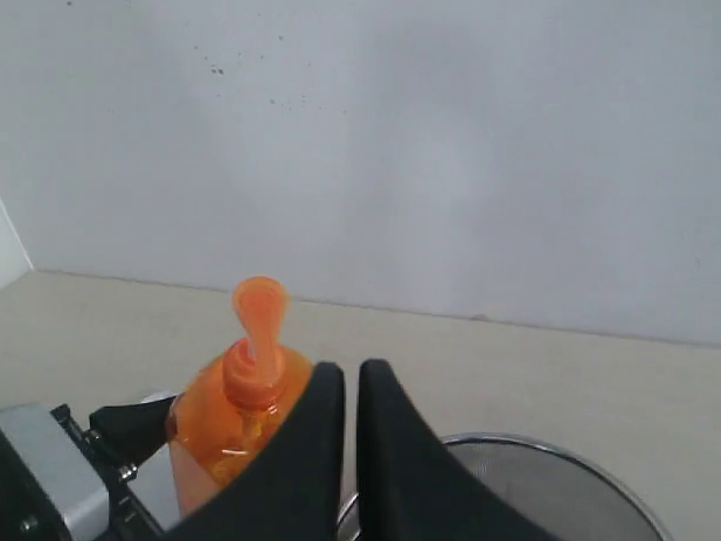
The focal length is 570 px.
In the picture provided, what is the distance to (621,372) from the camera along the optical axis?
0.59m

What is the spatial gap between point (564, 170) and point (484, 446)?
275 millimetres

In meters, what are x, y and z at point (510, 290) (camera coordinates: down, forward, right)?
(0.022, 0.657, 0.170)

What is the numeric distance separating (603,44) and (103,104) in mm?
585

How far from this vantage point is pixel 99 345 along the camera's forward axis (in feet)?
2.58

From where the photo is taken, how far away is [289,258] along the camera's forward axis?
75.6cm

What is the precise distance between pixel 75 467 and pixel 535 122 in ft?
1.52

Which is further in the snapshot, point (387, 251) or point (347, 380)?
point (387, 251)

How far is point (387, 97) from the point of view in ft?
1.90

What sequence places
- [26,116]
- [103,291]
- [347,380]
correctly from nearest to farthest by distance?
[347,380] → [26,116] → [103,291]

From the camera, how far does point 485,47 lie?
1.696ft

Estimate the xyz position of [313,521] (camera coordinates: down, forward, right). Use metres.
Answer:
(0.028, 0.065, -0.005)

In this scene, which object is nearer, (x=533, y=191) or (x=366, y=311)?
(x=533, y=191)

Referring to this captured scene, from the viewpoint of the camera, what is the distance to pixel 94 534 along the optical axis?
0.809 ft

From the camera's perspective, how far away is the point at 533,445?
0.43 meters

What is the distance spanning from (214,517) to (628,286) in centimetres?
61.2

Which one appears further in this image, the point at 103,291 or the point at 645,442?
the point at 103,291

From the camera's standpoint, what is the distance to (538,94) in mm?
523

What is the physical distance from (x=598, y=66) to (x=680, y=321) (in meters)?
0.28

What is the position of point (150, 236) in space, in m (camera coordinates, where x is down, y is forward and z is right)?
(-0.049, 0.834, -0.305)

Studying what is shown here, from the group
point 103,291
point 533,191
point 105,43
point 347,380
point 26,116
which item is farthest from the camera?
point 103,291

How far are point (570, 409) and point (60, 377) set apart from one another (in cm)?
60.4

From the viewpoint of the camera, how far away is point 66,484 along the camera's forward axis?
0.24 metres
